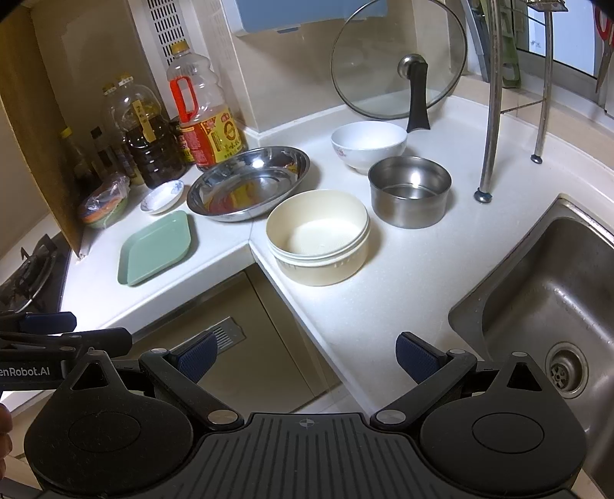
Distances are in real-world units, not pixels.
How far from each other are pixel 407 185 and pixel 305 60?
0.33 metres

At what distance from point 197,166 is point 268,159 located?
0.606 feet

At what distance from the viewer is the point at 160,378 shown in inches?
2.76

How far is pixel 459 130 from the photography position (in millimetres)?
532

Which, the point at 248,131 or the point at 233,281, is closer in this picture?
the point at 233,281

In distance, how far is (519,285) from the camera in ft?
1.26

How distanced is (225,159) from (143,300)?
33.8 centimetres

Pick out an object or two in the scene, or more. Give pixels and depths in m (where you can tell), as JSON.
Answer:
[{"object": "white flowered bowl", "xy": [368, 144]}, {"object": "rack leg", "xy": [493, 116], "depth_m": 0.270}, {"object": "small white saucer", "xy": [162, 197], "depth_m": 0.550}, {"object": "green square plate", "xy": [156, 247], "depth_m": 0.429}, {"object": "steel bowl", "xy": [409, 190], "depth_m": 0.396}, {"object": "wide steel dish", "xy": [248, 183], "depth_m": 0.488}]

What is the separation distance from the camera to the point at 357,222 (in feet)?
1.12

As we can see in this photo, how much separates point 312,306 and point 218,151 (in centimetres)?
40.7

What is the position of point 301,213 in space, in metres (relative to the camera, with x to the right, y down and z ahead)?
(-0.004, -0.067, 0.369)

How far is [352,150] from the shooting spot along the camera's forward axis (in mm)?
392

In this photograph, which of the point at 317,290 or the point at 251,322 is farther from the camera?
the point at 251,322

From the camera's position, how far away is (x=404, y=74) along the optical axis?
0.46 metres

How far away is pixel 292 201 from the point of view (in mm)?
355

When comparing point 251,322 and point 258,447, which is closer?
point 258,447

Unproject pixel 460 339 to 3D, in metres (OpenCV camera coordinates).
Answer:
(0.147, 0.069, 0.239)

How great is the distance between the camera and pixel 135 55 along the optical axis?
482 mm
